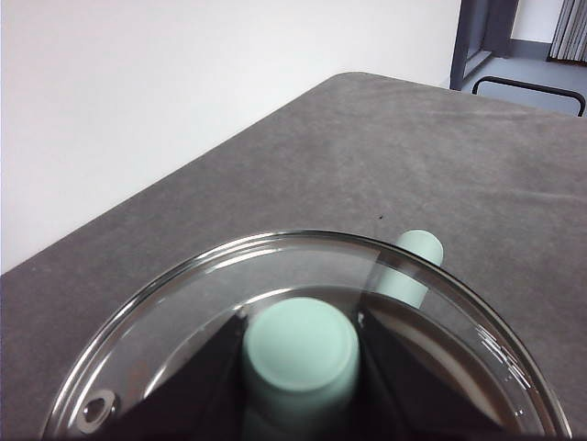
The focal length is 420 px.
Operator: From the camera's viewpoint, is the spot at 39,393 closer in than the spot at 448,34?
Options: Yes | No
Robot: Yes
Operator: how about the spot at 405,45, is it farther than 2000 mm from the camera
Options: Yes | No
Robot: No
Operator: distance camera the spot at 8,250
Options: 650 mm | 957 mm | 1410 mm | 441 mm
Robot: 441 mm
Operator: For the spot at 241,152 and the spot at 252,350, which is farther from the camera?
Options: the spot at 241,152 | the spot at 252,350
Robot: the spot at 241,152
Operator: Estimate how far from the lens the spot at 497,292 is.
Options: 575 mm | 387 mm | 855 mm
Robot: 387 mm
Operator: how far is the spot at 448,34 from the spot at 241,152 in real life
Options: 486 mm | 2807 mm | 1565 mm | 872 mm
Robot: 872 mm
